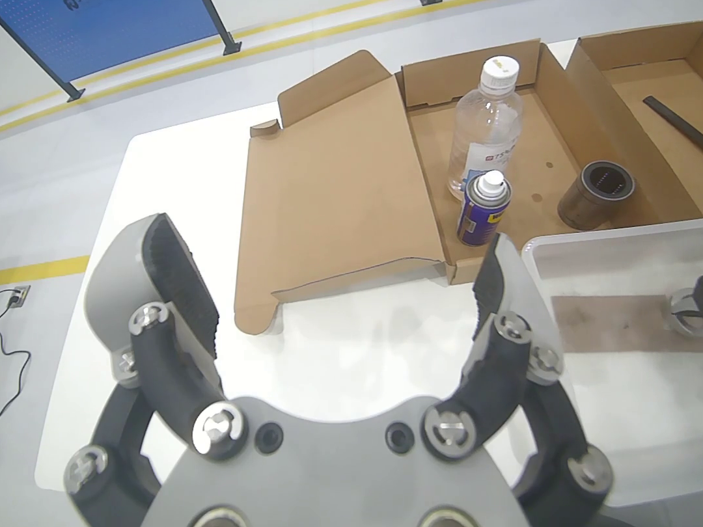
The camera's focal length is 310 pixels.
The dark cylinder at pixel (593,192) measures 0.054 meters across.
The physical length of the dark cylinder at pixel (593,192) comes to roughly 0.082 meters.
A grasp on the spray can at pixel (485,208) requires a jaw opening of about 0.040 meters.
